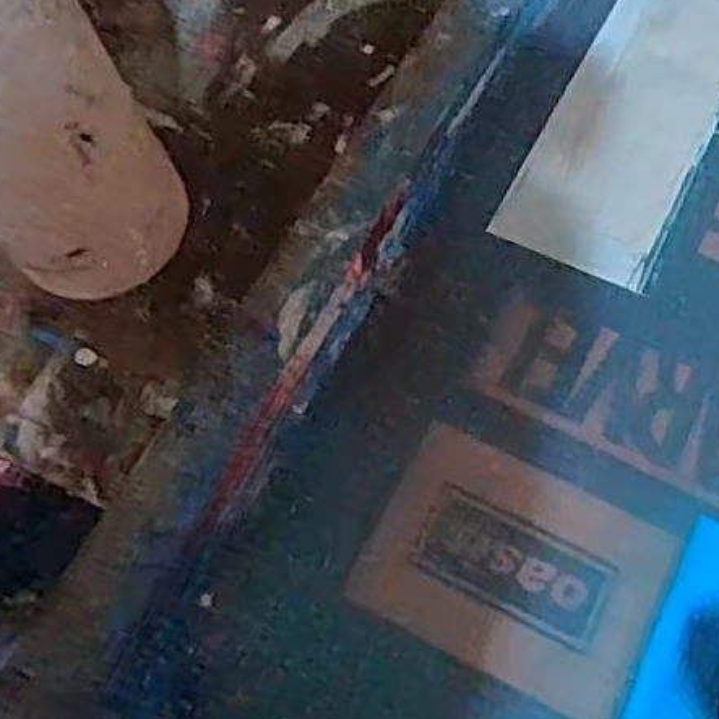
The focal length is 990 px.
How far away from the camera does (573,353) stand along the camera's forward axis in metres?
0.444

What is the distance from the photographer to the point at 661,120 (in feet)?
1.567

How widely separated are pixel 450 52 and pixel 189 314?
0.574ft

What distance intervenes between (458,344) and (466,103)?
0.122 meters

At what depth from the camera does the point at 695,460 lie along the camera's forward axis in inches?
16.49

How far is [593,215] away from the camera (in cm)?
46.3

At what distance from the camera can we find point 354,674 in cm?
39.6

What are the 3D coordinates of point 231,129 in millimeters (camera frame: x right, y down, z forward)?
(-66, -121, 518)

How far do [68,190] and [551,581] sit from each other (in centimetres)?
24.7

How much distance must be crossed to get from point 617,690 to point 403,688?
0.267 feet

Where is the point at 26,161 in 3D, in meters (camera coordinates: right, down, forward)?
(-0.121, -0.074, 0.378)

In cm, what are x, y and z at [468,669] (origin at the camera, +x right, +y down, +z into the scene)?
(4.3, 11.6, 40.0)

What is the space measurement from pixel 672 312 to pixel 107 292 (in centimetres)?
25.6

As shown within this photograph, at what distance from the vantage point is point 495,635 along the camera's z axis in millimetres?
404

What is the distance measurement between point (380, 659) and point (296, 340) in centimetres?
12.7

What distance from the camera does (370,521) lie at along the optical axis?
0.418 m

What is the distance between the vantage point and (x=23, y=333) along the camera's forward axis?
49.0 centimetres

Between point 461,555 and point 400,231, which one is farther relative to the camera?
point 400,231

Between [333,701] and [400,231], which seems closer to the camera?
[333,701]

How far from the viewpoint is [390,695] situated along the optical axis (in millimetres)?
395
